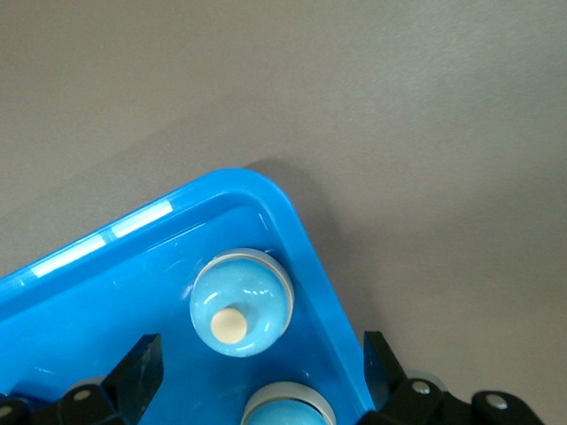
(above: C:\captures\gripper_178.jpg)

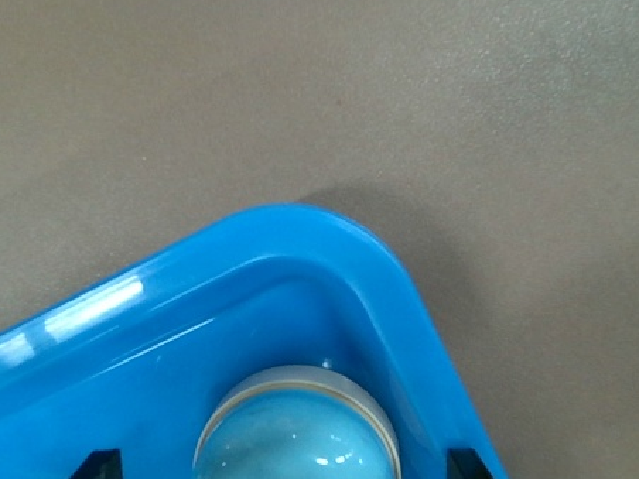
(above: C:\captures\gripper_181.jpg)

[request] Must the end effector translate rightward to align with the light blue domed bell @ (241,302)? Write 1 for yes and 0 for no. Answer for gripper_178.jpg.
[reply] 0
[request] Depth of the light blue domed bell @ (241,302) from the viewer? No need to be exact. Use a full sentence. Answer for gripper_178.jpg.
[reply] The estimated depth of the light blue domed bell @ (241,302) from the camera is 188 mm.
